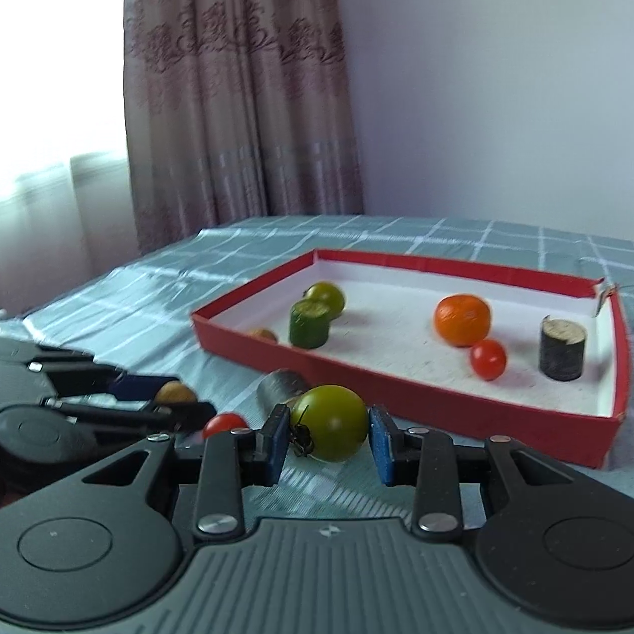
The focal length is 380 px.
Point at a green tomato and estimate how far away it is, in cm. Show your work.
Pixel: (333, 422)
Edges: (325, 385), (334, 461)
Size in the image = √((334 - 325)² + (461 - 385)²) = 77 px
Actual size ≈ 2.8 cm
Distance = focal length × actual size / size in the image = 380 × 2.8 / 77 = 13.8 cm
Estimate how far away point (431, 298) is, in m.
0.355
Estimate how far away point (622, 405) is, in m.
0.149
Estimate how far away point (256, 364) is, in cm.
27.7
